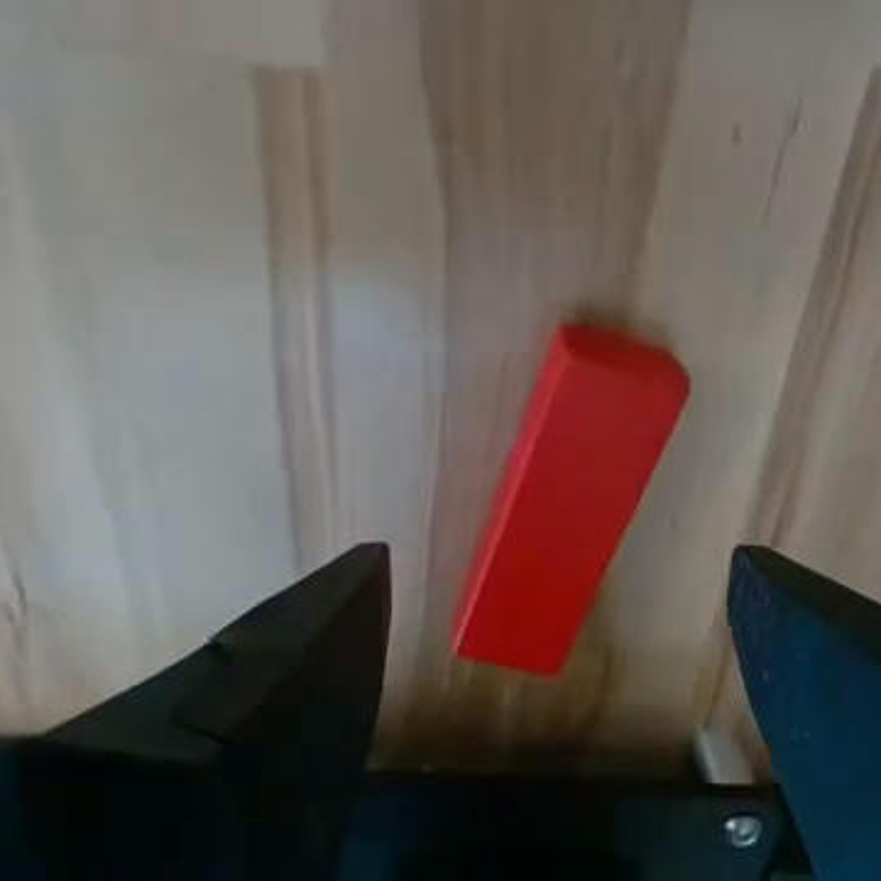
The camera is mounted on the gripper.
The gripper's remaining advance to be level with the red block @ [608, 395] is 4.5 cm.
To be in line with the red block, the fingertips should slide 0.9 cm right.
